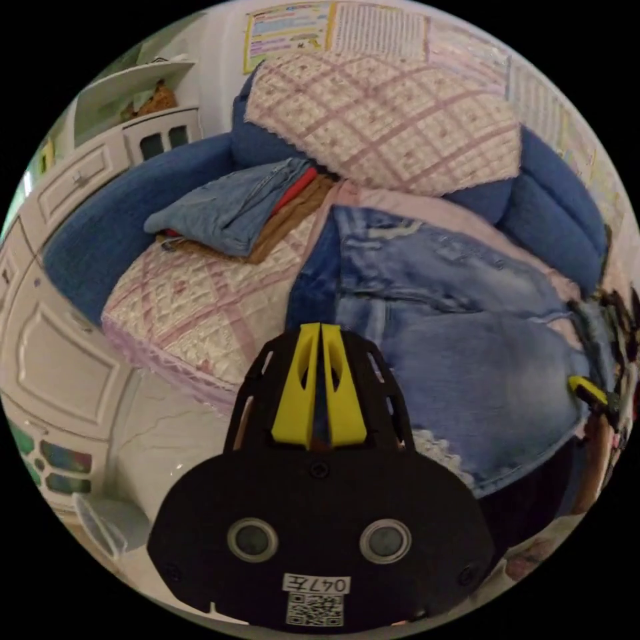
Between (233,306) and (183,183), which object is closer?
(233,306)

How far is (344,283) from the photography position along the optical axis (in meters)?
0.311

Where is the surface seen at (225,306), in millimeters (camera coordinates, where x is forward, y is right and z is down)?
(308, -177, -36)

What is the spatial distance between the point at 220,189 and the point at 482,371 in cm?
70.5

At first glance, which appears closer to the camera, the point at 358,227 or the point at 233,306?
the point at 233,306

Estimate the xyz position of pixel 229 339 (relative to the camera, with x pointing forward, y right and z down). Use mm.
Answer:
(281, -152, 21)

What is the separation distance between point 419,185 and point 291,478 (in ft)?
2.766

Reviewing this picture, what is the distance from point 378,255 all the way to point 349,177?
0.465 m

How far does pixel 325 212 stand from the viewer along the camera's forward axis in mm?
469

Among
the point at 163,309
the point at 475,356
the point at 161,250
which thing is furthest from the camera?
the point at 161,250

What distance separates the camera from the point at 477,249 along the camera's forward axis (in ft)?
1.478

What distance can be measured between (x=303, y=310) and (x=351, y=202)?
1.481 feet

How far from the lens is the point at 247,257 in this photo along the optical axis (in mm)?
368

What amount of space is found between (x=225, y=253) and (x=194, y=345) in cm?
21.4

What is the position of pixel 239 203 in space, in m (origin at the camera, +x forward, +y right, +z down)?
(0.345, -0.190, -0.276)

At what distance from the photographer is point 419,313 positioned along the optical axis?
274 millimetres

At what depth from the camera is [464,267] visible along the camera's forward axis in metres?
0.383

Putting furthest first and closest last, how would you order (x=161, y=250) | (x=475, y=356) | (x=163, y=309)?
(x=161, y=250) > (x=163, y=309) > (x=475, y=356)

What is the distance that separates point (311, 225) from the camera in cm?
45.0

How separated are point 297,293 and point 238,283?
0.145 meters

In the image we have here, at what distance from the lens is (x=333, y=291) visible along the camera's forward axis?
289mm

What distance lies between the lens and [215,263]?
0.361 meters
